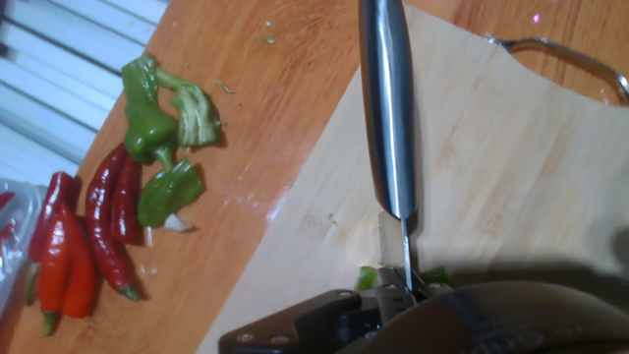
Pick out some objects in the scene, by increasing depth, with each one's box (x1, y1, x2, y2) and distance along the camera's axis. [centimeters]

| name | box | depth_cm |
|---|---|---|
| green pepper piece | [355, 266, 378, 292] | 27.0 |
| green pepper piece | [419, 266, 448, 284] | 27.1 |
| wooden cutting board | [199, 8, 629, 353] | 27.6 |
| red chili pepper | [38, 214, 71, 336] | 29.6 |
| red chili pepper | [60, 205, 96, 319] | 29.8 |
| green pepper piece | [122, 54, 178, 170] | 29.9 |
| red chili pepper | [86, 144, 140, 301] | 30.0 |
| green pepper piece | [138, 158, 203, 227] | 30.1 |
| green pepper piece | [156, 67, 221, 147] | 30.1 |
| red chili pepper | [112, 156, 143, 245] | 30.3 |
| red chili pepper | [25, 171, 75, 305] | 30.9 |
| red chili pepper | [0, 218, 17, 245] | 31.4 |
| clear plastic bag | [0, 178, 46, 319] | 31.4 |

